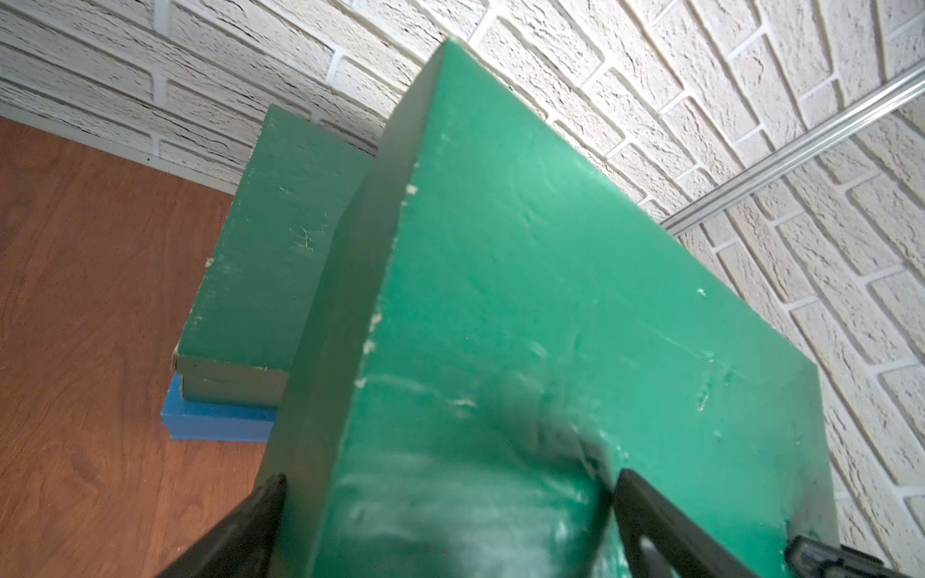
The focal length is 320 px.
The lateral shift required before the jaws line up with the green shoebox @ [525, 280] is 0.020m to the right.
Going by the hand-eye camera, the hand must shift toward the green shoebox @ [525, 280] up.
The green shoebox @ [525, 280] lies ahead of the gripper tips, along the gripper axis, by 0.022m.
